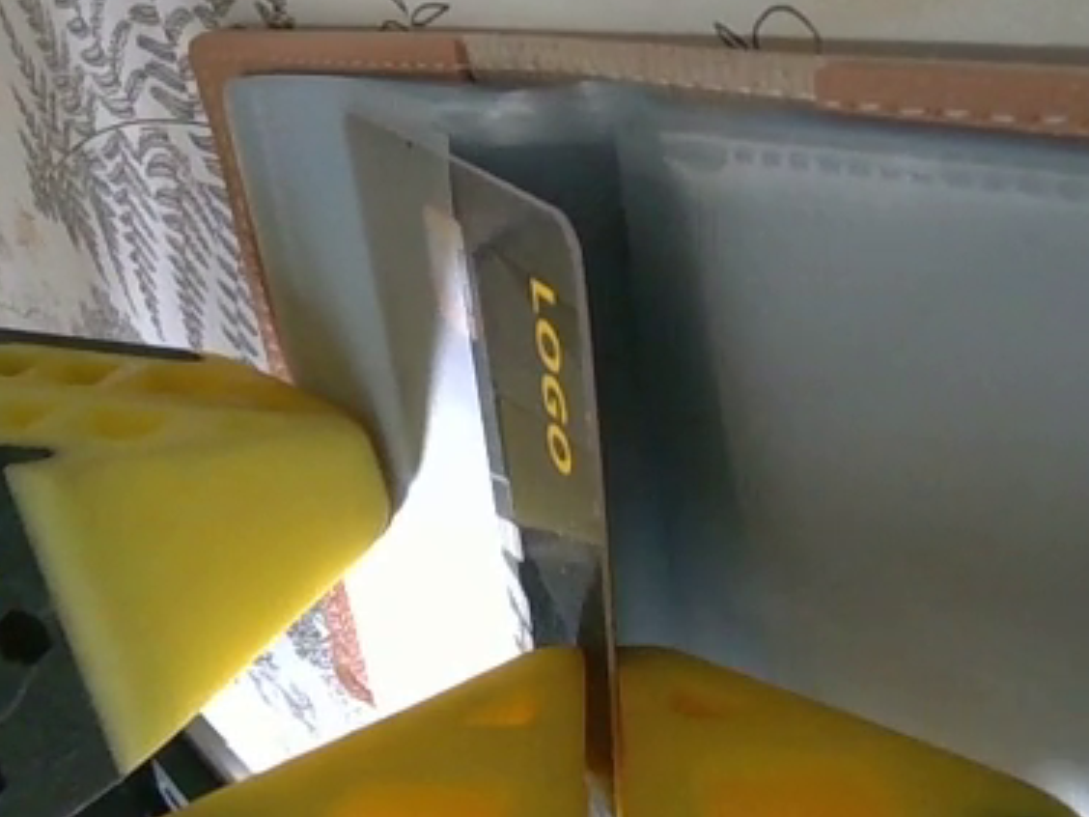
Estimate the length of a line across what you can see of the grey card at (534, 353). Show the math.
True size ≈ 3.1 cm
Opposite edges: (511, 187), (560, 534)
Apparent size = √((560 - 511)² + (534 - 187)²) = 350 px
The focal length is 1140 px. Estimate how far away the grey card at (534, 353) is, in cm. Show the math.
Depth = focal length · true size / apparent size = 1140 · 3.1 / 350 = 10.1 cm
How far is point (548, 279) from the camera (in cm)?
9.2
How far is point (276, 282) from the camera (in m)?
0.146
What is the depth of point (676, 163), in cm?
9.1
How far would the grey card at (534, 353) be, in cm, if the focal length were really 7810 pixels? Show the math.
Depth = focal length · true size / apparent size = 7810 · 3.1 / 350 = 69.2 cm
